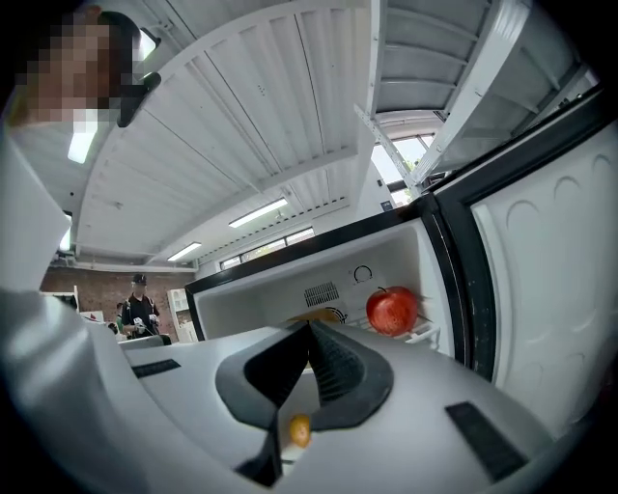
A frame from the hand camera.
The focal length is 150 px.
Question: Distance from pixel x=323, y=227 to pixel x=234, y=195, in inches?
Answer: about 87.0 in

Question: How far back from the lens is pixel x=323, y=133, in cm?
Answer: about 169.1 cm

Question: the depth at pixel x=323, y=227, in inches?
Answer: about 146.2 in

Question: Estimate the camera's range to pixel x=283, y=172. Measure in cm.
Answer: about 215.4 cm

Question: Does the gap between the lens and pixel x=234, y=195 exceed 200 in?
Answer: no

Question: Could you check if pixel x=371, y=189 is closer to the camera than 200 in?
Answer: yes

